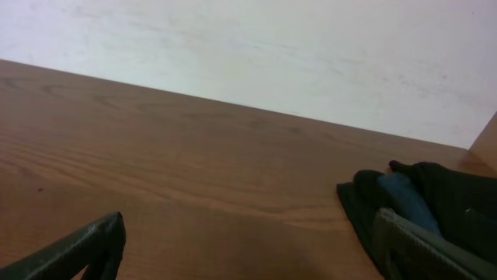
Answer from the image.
- If one sentence says the blue cloth at (396,183) is not left of centre and another says the blue cloth at (396,183) is not right of centre, which sentence is correct, the first or the second?
(A) the second
(B) the first
- B
- A person stands in front of the camera, facing it. Which of their hands, left or right, is nearer to the blue cloth at (396,183)?
(A) left
(B) right
- A
